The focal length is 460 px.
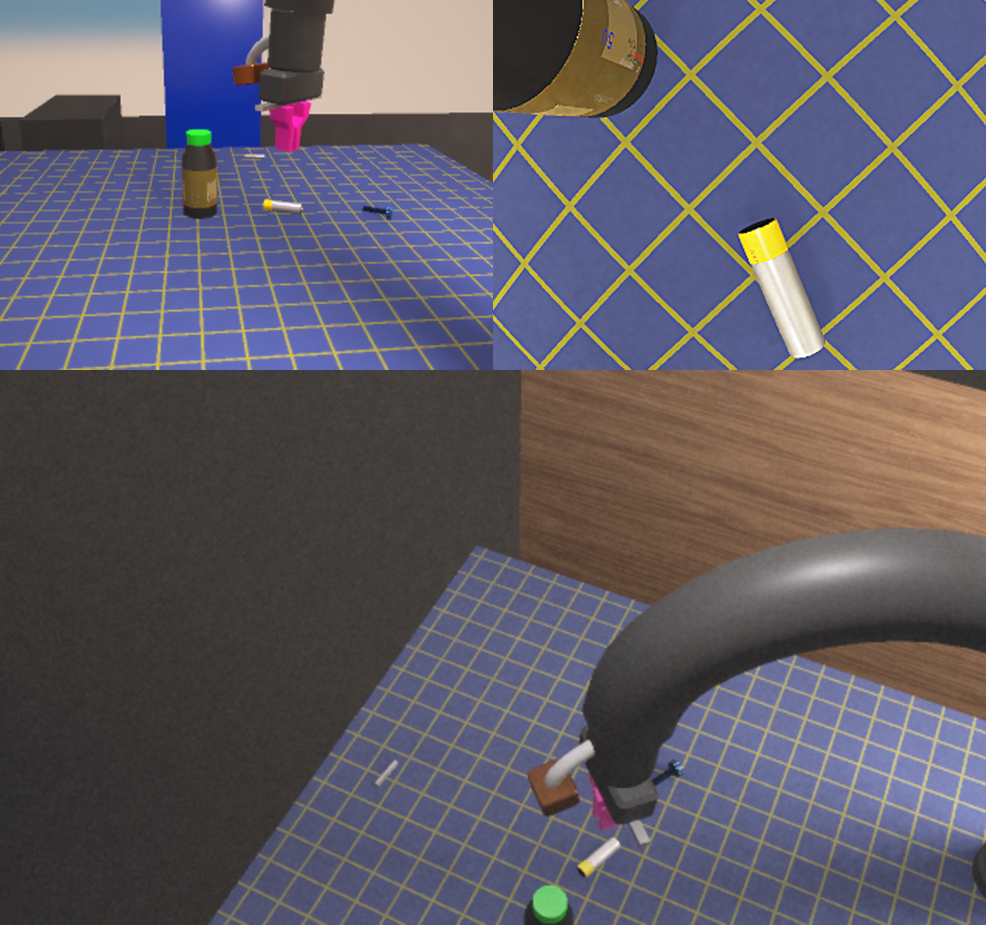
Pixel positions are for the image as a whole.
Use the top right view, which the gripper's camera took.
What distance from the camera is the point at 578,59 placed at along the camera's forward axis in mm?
104

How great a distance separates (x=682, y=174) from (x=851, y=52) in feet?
0.246

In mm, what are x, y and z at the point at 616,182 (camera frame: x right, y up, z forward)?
(-46, 1, 168)

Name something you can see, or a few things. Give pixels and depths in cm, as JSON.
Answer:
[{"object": "battery", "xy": [782, 288], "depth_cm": 15.1}, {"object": "bottle", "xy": [493, 17], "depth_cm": 7.5}]

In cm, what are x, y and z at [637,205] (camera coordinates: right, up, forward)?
(-3.8, -0.8, 16.8)

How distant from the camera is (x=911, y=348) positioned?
16.3cm

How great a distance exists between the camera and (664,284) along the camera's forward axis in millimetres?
170

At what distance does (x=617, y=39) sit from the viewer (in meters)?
0.122

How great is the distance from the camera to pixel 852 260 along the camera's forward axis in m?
0.162

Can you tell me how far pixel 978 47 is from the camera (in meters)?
0.148

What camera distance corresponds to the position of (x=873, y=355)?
16.5cm

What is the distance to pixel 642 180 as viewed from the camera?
167 mm
